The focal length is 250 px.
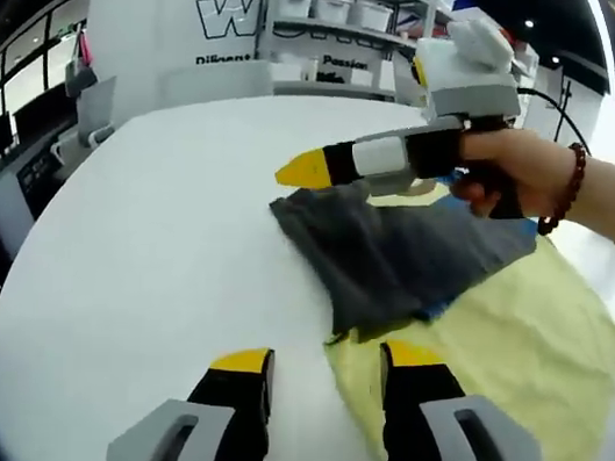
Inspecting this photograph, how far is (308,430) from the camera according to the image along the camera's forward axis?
0.095 m

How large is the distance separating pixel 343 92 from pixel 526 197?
2.539 meters

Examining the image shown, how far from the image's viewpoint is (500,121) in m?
0.110

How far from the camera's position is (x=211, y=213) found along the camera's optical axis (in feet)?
0.756

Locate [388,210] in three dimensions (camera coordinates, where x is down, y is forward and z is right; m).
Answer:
(-0.021, 0.244, 0.083)

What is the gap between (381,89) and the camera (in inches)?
76.33

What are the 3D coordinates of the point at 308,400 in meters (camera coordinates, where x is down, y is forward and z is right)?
(0.090, 0.109, -0.001)

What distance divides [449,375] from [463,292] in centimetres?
12.2

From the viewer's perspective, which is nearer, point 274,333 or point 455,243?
point 274,333

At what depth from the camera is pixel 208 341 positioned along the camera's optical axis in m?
0.131

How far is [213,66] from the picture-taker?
735mm

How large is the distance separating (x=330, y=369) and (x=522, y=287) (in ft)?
0.671

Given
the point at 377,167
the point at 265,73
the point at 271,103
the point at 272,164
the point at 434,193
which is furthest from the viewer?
the point at 265,73

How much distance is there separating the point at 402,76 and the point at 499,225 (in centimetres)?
152.0

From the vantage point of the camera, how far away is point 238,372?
3.25 inches

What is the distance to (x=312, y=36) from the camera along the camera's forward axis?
1970mm

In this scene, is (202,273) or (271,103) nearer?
(202,273)
